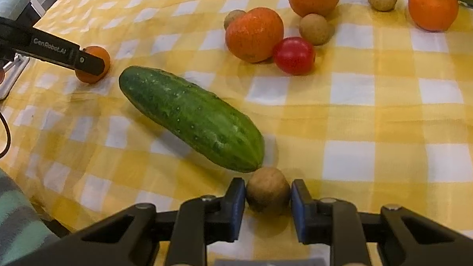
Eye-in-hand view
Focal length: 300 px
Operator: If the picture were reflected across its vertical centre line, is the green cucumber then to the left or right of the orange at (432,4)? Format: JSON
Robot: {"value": "right"}
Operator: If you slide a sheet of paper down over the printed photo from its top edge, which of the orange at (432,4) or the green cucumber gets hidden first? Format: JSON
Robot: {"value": "the orange"}
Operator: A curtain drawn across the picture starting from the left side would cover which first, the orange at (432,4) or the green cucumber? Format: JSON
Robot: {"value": "the green cucumber"}
